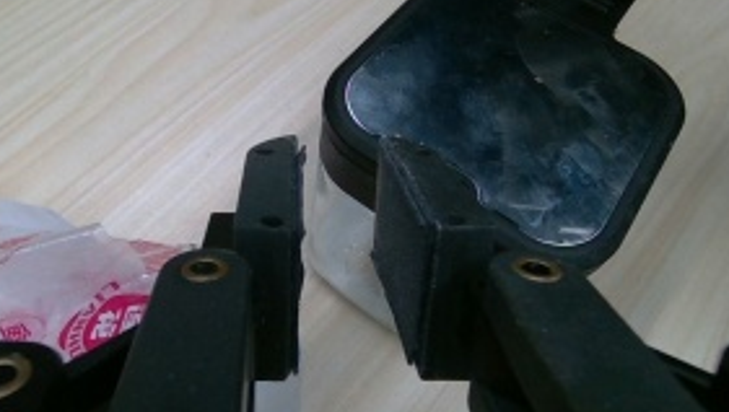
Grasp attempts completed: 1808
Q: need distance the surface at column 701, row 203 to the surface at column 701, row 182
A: About 0.4 inches
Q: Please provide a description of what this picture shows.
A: A black two-fingered gripper is positioned over a pale wood-grain surface, in front of a clear container with a dark, shiny lid and beside a crumpled translucent plastic wrapper with pinkish-red printing.
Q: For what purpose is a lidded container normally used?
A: A lidded container is normally used for storing items and keeping them covered.
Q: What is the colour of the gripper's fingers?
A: The gripper's fingers are black.
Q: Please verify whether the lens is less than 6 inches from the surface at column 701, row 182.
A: No
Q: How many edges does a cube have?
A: A cube has twelve edges.
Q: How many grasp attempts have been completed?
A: A total of 1808 grasp attempts have been completed.
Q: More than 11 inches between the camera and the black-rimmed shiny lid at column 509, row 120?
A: No
